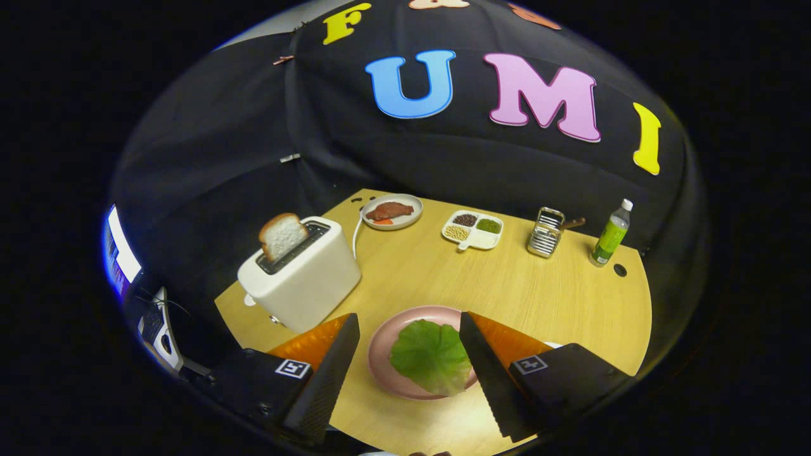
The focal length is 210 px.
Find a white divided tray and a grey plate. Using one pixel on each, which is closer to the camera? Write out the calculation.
White divided tray: at (476, 238), depth: about 52.7 cm
Grey plate: at (411, 202), depth: about 71.7 cm
Compare the depths: 52.7 < 71.7
Answer: white divided tray
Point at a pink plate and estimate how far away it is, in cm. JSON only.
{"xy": [380, 354], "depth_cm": 29.3}
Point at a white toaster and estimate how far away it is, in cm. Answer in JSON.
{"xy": [305, 273], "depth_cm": 30.2}
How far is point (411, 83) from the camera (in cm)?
49.6
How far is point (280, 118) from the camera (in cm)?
69.1
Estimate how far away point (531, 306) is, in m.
0.353
